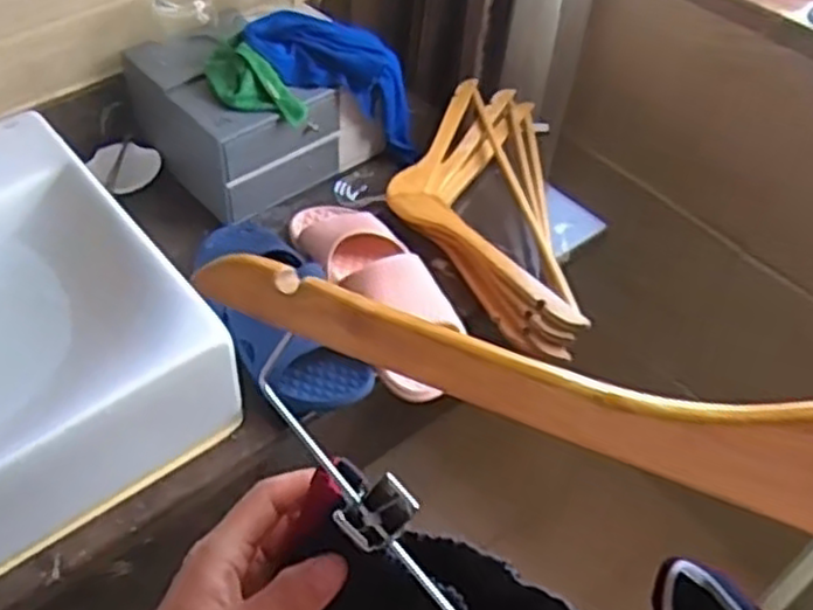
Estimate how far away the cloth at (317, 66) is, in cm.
103.0
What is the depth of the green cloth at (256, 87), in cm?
97.2
